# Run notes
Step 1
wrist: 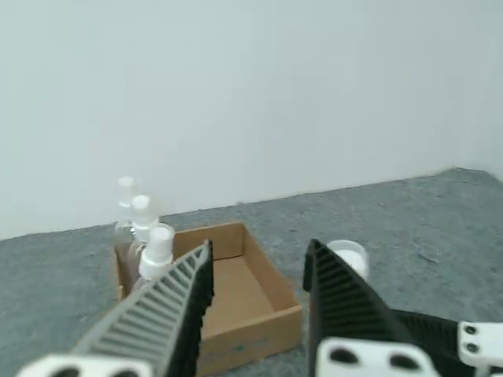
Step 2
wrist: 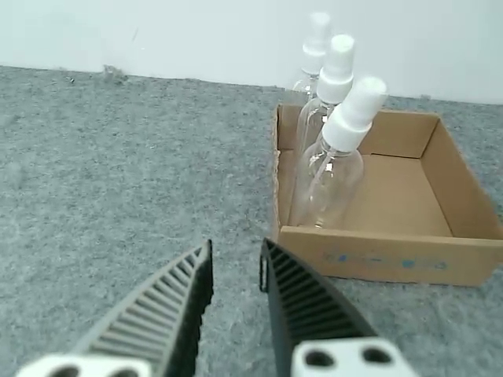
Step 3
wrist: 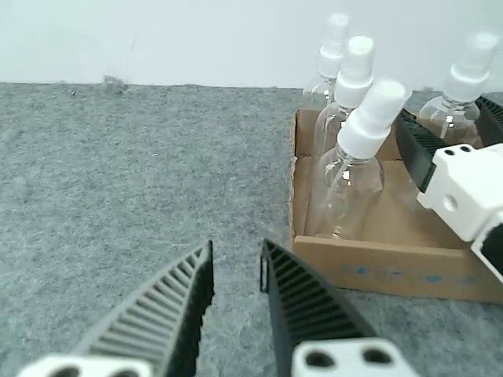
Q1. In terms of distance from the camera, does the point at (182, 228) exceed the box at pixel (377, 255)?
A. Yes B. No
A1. A. Yes

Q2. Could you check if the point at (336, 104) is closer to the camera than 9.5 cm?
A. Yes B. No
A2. B. No

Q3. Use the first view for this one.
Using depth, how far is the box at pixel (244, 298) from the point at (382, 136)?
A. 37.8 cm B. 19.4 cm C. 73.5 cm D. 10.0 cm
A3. A. 37.8 cm

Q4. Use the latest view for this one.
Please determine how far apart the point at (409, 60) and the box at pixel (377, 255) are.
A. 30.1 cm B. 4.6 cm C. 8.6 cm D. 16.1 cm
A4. A. 30.1 cm

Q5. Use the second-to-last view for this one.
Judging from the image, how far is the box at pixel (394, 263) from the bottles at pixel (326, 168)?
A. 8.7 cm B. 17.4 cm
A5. A. 8.7 cm

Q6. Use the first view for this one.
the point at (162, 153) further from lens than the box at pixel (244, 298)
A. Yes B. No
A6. A. Yes

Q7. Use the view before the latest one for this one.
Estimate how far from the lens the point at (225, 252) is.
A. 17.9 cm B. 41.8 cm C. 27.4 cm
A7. C. 27.4 cm

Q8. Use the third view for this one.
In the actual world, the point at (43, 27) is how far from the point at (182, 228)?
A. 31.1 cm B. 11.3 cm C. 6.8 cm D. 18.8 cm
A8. A. 31.1 cm

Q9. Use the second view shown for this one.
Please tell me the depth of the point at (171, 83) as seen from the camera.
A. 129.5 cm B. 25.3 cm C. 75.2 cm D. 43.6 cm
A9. D. 43.6 cm

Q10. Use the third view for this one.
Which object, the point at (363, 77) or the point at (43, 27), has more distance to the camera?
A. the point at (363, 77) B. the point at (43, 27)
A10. B. the point at (43, 27)

